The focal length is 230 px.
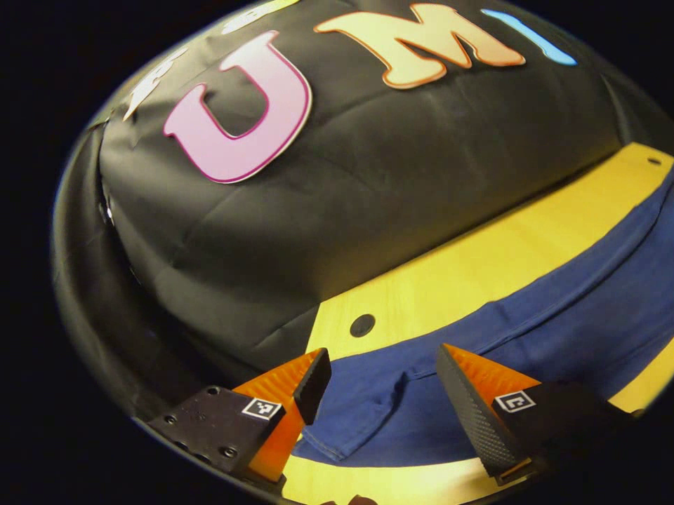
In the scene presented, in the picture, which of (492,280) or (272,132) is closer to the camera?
(492,280)

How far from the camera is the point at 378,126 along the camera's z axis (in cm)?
30.9

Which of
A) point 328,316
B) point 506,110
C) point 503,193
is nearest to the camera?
point 506,110

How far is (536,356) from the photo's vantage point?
13.0 cm

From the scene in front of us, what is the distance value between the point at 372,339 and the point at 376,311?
0.070m

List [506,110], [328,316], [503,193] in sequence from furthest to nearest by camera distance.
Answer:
[328,316], [503,193], [506,110]

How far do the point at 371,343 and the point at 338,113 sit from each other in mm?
428

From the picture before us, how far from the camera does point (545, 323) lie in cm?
14.9

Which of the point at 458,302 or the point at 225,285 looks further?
the point at 225,285

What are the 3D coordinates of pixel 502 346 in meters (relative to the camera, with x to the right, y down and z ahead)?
(0.171, 0.117, 0.172)

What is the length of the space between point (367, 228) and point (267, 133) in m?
0.278

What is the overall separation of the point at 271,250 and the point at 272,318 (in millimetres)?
254

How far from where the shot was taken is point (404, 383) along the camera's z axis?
0.725ft

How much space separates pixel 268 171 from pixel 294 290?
0.325 metres

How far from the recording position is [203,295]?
563 mm

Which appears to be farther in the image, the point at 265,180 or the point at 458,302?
the point at 265,180

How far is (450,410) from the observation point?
150 mm

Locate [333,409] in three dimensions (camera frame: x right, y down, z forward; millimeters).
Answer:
(-20, 252, 248)

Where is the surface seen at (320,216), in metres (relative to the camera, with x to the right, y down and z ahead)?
(-0.033, -0.077, 0.421)

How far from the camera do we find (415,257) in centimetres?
45.8

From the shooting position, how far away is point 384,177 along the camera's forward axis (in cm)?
36.2

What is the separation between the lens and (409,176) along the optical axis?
0.354m

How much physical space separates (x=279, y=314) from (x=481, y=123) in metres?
0.697
